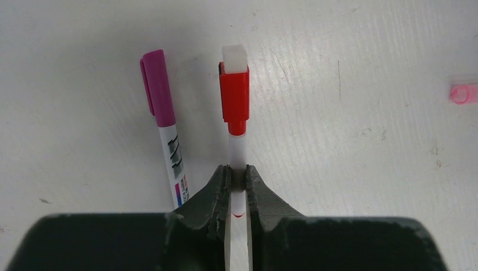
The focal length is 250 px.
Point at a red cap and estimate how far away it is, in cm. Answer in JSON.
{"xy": [233, 81], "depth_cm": 9.8}
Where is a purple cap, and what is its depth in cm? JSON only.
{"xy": [151, 62], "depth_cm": 13.0}
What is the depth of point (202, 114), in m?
0.148
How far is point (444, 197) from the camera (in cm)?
18.4
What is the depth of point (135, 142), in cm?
14.9
